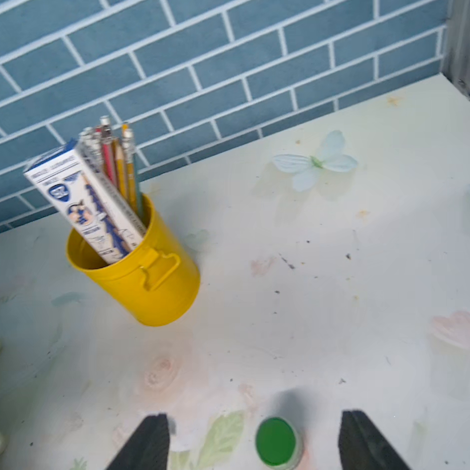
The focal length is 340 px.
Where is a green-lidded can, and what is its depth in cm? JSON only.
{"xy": [278, 438], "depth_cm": 25.9}
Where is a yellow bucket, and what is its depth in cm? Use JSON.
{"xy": [152, 280], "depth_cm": 33.6}
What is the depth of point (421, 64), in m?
0.486
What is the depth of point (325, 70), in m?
0.480
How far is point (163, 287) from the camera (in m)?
0.352
